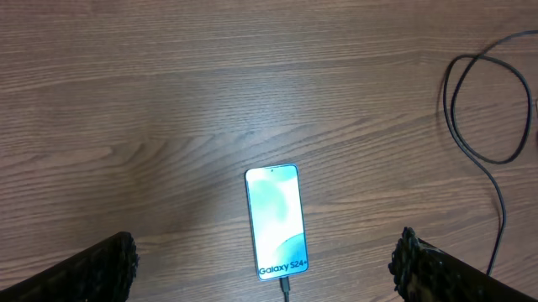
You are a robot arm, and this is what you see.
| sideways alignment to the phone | 1.4 centimetres to the right. |
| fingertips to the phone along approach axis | 22.5 centimetres. |
